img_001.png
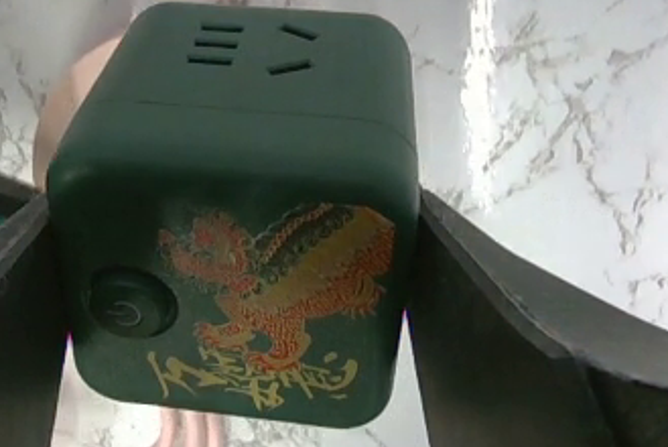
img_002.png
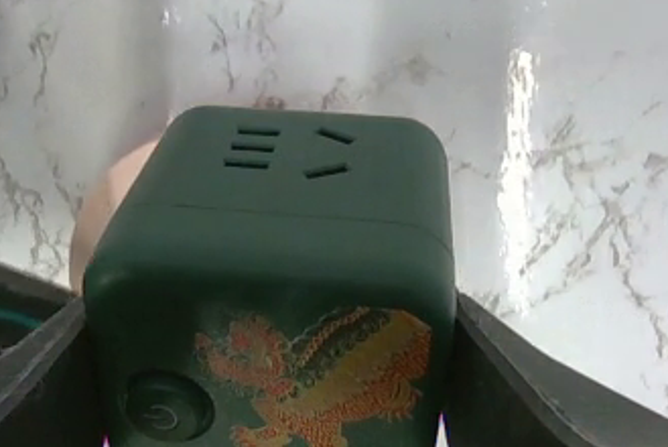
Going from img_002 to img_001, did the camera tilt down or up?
down
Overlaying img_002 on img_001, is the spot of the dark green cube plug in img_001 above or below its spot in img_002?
above
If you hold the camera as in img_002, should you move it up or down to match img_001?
down
